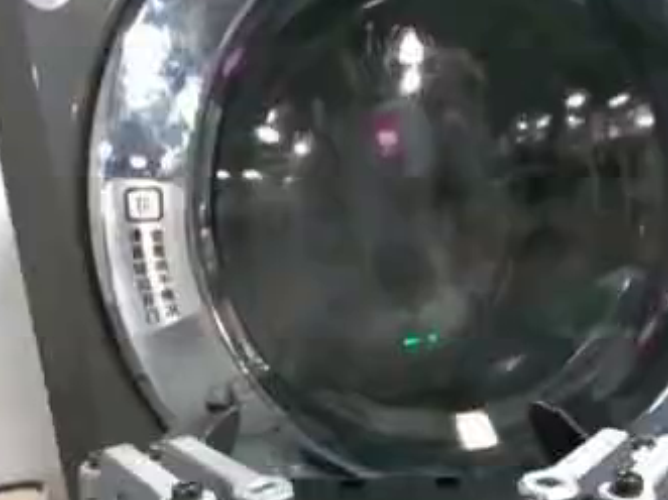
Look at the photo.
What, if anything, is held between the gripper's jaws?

Nothing visible

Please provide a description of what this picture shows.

The picture shows a close view of a round, dark glass appliance door with a shiny rim and a white label on its left side, reflecting bright lights, with parts of a gripper at the bottom edge.

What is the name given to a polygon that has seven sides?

A polygon with seven sides is called a heptagon.

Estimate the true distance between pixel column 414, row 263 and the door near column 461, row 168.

9.2 centimeters

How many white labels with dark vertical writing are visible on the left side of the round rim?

There is one such label.

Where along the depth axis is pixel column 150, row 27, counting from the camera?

46.0 centimeters

